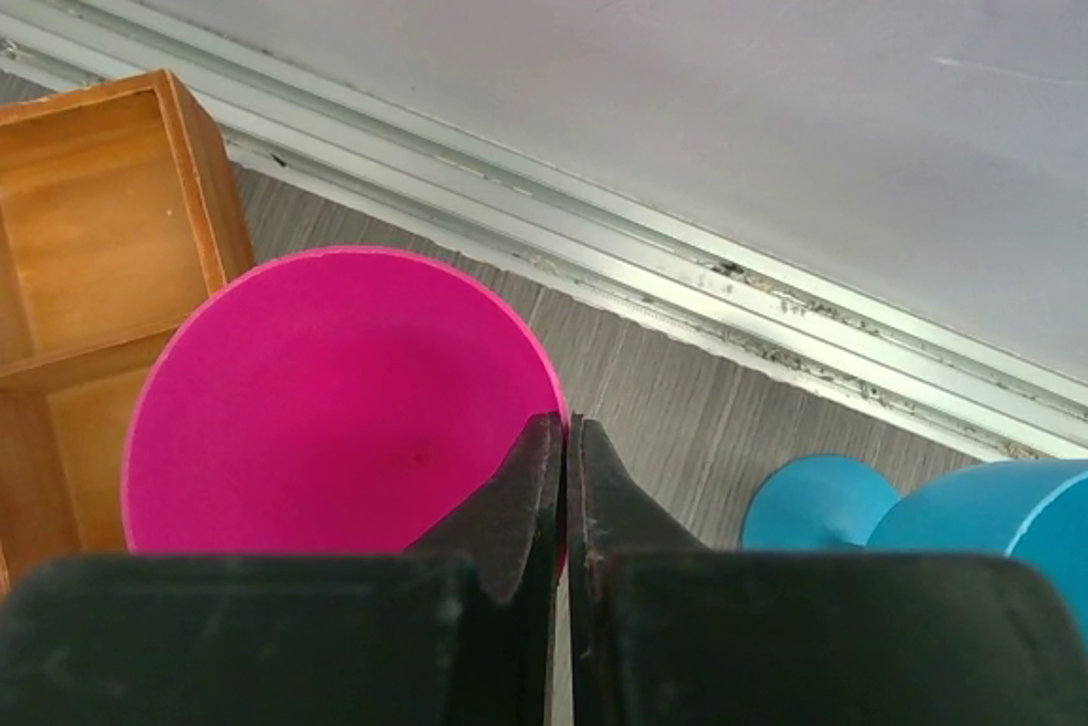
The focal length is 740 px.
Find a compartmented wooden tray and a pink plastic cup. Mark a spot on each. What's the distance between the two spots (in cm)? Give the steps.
Compartmented wooden tray: pixel (114, 227), depth: about 28.9 cm
Pink plastic cup: pixel (348, 388), depth: about 16.6 cm
Offset in the image plane: about 14.2 cm
Depth offset = 28.9 - 16.6 = 12.3 cm
Total distance = sqrt(offset in the image plane^2 + depth offset^2) = sqrt(14.2^2 + 12.3^2) = 18.8 cm
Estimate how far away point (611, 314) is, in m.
0.311
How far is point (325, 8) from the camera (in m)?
0.294
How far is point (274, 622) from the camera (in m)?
0.033
